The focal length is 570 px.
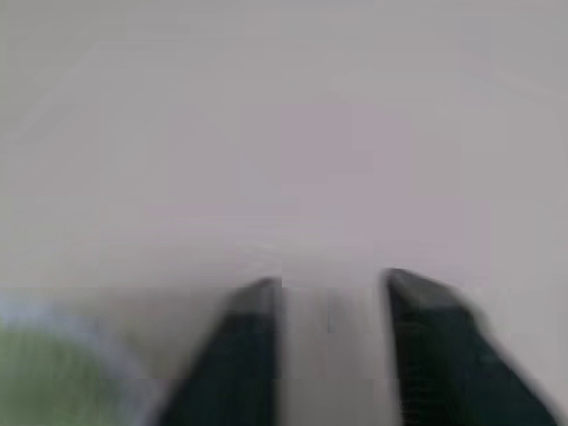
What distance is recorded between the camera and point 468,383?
0.065 meters

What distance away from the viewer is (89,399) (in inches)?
3.88

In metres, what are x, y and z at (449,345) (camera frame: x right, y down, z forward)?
(0.021, 0.017, 0.071)

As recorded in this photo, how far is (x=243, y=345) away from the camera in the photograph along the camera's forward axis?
0.240 feet

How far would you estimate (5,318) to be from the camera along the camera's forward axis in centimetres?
11.2

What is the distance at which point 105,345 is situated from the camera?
105mm

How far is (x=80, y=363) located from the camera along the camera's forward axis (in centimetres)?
10.4

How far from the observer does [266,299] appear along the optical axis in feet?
0.276

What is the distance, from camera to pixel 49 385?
10.1 centimetres

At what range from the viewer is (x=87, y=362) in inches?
4.08
